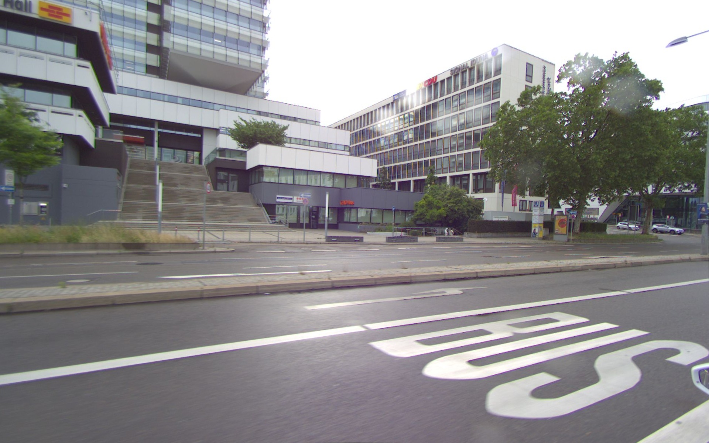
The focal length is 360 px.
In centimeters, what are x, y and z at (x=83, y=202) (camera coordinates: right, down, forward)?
(-2381, -179, 3159)

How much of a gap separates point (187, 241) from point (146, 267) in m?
6.10

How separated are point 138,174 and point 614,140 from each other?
166 ft

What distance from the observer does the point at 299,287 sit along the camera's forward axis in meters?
7.97

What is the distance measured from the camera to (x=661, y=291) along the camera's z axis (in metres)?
8.74

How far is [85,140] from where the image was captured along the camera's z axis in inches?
1374

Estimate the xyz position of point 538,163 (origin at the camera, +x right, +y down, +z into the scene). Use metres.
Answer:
(18.08, -5.78, 36.20)

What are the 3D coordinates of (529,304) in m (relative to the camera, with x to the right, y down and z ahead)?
(3.37, 1.51, 7.10)

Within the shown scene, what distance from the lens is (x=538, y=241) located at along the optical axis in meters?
31.8

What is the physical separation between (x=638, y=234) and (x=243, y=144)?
50656 millimetres

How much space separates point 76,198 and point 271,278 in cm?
3194

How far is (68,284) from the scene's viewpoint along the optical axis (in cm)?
863

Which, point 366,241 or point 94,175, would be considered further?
point 94,175

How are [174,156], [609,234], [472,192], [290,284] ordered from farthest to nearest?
[174,156]
[472,192]
[609,234]
[290,284]

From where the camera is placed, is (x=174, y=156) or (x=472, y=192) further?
(x=174, y=156)

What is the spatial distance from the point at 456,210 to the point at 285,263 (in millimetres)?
36594

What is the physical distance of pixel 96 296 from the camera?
6325 millimetres

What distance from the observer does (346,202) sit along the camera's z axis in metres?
45.2

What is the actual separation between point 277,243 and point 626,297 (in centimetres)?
1788

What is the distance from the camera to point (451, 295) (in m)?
7.81

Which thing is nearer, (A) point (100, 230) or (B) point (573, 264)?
(B) point (573, 264)

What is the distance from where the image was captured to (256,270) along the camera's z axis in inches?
451

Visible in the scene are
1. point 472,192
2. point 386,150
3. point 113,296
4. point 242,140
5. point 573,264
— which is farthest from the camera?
point 386,150
